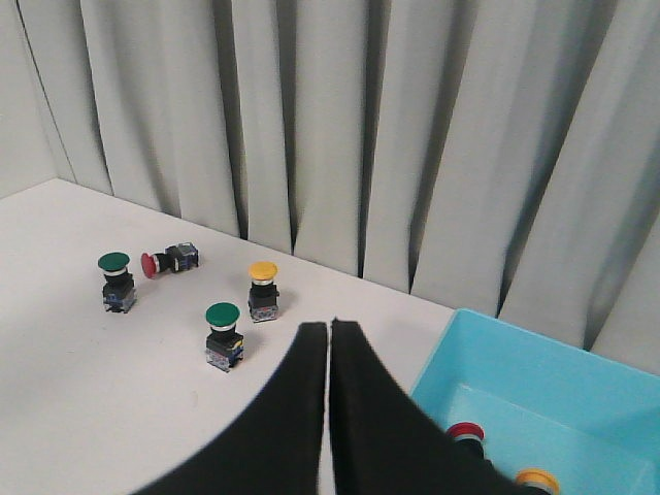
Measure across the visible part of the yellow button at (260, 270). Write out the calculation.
Physical size: about 3.6 cm
Edges: (249, 270), (276, 270)
Size in pixels = 276 - 249 = 27 px
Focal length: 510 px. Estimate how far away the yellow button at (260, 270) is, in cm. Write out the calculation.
Depth = focal length * physical size / size in pixels = 510 * 3.6 / 27 = 68.0 cm
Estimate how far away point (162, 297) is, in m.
0.72
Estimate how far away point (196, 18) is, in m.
0.69
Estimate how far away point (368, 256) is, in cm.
75.8
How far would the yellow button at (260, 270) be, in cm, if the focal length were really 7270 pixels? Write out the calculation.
Depth = focal length * physical size / size in pixels = 7270 * 3.6 / 27 = 969.3 cm
